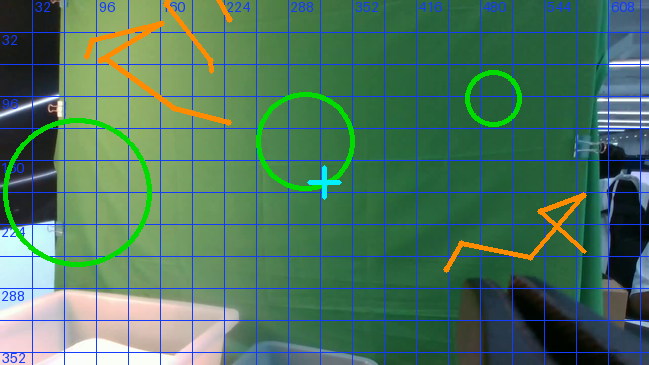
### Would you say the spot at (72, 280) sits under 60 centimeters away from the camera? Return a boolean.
false

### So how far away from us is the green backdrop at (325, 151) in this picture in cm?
76.5

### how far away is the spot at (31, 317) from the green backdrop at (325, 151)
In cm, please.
56.4

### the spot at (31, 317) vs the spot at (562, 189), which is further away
spot at (31, 317)

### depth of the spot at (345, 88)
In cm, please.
74.6

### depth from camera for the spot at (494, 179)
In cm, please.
67.9

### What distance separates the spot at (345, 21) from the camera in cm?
73.9

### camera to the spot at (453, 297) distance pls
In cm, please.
71.6

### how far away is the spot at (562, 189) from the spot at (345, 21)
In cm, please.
41.5

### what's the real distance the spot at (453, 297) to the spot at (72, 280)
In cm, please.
77.9

